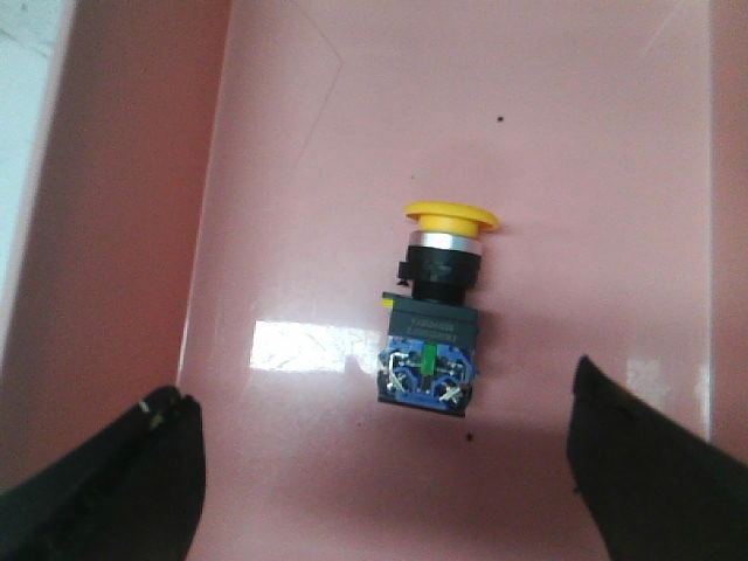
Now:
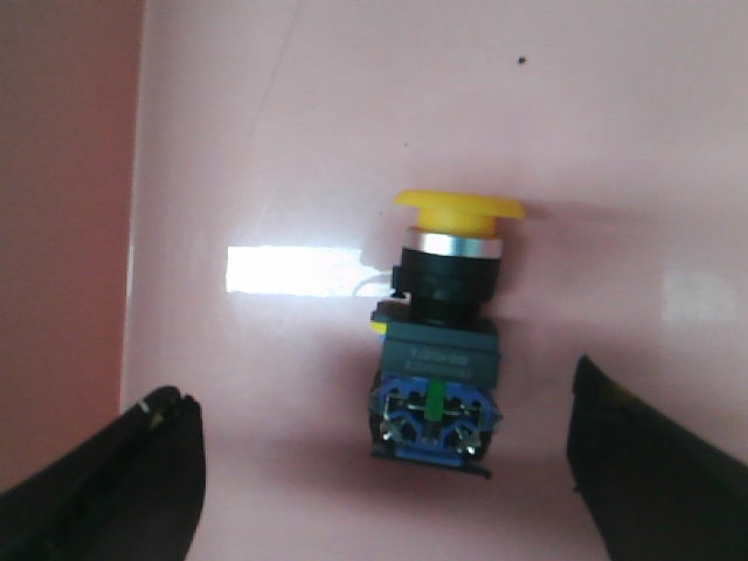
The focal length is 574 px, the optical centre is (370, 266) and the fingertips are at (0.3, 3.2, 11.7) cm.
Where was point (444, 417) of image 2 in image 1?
[435, 373]
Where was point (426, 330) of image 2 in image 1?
[423, 304]
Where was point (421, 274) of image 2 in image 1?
[421, 262]
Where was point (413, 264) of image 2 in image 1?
[415, 256]
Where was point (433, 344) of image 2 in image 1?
[428, 315]
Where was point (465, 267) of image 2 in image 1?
[454, 257]
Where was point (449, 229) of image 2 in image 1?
[443, 229]
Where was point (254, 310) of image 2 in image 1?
[290, 300]
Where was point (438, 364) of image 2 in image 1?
[431, 330]
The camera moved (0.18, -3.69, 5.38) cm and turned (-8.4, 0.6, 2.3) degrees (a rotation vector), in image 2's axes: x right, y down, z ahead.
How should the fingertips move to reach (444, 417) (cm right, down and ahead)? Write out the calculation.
Match in image 1: (435, 373)
Lens distortion: small
Without the rotation = (435, 373) rotated by (8.4, -0.6, -2.3) degrees = (430, 285)
Disparity in y = 285 - 417 = -132 px
Pixels from centre = 285 - 266 = 19 px
Depth = (focal length * move down - pixels from centre * move ahead) / disparity = (574 * (-3.69) - 19 * 5.38) / (-132) = (-2118.06 - 102.22) / (-132) = -2220.28 / (-132) = 16.8 cm
Right of the camera = (x - centre x) * depth / focal length = (444 - 370) * 16.8 / 574 = 2.2 cm
Down from the camera = (y - centre y) * depth / focal length = (417 - 266) * 16.8 / 574 = 4.4 cm
Offset = (right, down, depth) - fingertips = (2.2, 4.4, 16.8) - (0.3, 3.2, 11.7) = (1.9, 1.2, 5.1) cm
Between the fingers? no
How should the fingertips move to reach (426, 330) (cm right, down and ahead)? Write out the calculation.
Match in image 1: (423, 304)
Lens distortion: small
Without the rotation = (423, 304) rotated by (8.4, -0.6, -2.3) degrees = (417, 218)
Disparity in y = 218 - 330 = -112 px
Pixels from centre = 218 - 266 = -48 px
Depth = (focal length * move down - pixels from centre * move ahead) / disparity = (574 * (-3.69) - (-48) * 5.38) / (-112) = (-2118.06 - (-258.24)) / (-112) = -1859.82 / (-112) = 16.6 cm
Right of the camera = (x - centre x) * depth / focal length = (426 - 370) * 16.6 / 574 = 1.6 cm
Down from the camera = (y - centre y) * depth / focal length = (330 - 266) * 16.6 / 574 = 1.9 cm
Offset = (right, down, depth) - fingertips = (1.6, 1.9, 16.6) - (0.3, 3.2, 11.7) = (1.3, -1.3, 4.9) cm
Between the fingers? no
